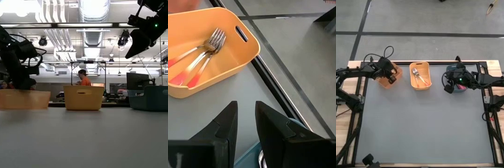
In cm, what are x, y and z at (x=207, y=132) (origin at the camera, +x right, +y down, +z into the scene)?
(-1.9, 2.0, 6.2)

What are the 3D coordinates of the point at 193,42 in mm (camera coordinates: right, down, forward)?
(-137, -97, 344)

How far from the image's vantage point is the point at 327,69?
215.0 centimetres

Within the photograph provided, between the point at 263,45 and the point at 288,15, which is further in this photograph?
the point at 288,15

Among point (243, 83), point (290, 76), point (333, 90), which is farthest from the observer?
point (333, 90)

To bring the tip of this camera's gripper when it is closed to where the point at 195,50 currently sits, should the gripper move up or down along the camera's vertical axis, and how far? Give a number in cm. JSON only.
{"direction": "up", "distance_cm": 9.4}

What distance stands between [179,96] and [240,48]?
0.175 m

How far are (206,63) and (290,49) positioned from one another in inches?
72.85

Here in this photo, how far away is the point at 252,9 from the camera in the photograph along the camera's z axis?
2135 mm

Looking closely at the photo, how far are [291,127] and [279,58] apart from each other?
1.835m

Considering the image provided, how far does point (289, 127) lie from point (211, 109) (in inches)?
9.44

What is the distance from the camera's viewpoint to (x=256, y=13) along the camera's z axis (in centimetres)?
212.5

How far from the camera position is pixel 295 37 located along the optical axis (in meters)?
2.215

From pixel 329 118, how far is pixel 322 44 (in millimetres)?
1250

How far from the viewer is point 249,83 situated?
36.1 cm

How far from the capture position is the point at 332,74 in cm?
213.3

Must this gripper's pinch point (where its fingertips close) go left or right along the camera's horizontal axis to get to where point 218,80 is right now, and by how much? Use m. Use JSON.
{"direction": "left", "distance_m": 0.065}

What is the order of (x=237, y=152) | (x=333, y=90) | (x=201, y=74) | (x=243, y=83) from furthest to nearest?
(x=333, y=90), (x=243, y=83), (x=201, y=74), (x=237, y=152)

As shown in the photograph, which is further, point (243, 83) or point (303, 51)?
point (303, 51)

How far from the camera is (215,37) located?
35.3 cm

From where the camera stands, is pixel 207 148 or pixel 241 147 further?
pixel 241 147

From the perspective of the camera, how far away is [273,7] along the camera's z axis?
7.845ft

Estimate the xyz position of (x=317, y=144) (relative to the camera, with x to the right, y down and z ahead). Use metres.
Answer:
(0.019, 0.018, 0.046)

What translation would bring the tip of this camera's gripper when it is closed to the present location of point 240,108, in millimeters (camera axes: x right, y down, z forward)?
(-22, 34, 209)

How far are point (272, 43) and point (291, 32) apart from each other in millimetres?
505

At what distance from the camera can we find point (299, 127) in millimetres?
73

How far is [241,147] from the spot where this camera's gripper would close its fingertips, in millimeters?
198
